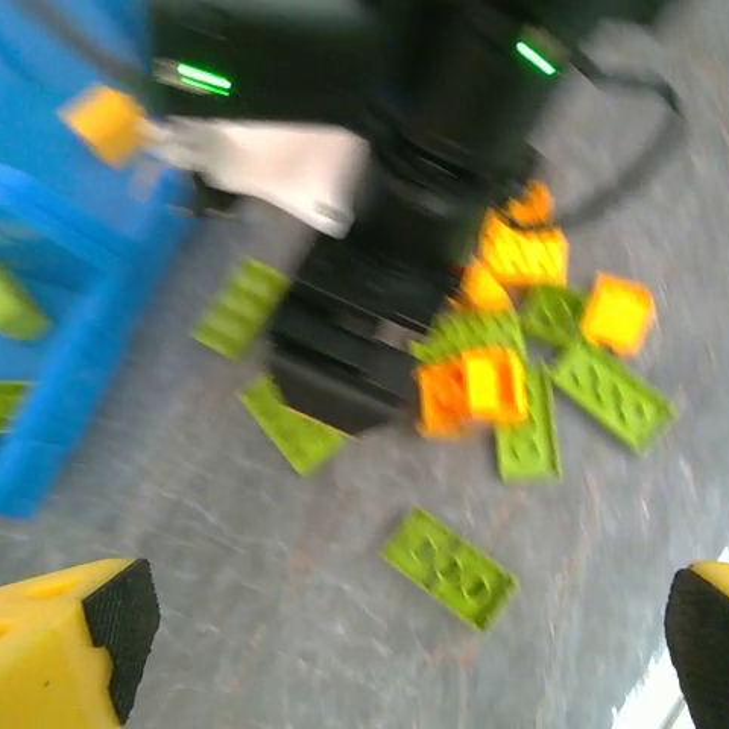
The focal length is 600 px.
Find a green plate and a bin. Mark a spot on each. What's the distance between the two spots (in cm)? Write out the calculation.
Green plate: pixel (450, 565), depth: about 30.2 cm
Bin: pixel (17, 441), depth: about 31.1 cm
Difference across the image: about 23.4 cm
Depth difference = 31.1 - 30.2 = 0.9 cm
Distance = sqrt(difference across the image^2 + depth difference^2) = sqrt(23.4^2 + 0.9^2) = 23.4 cm
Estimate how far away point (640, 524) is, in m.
0.32
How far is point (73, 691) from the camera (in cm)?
7.2
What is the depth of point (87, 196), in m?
0.43
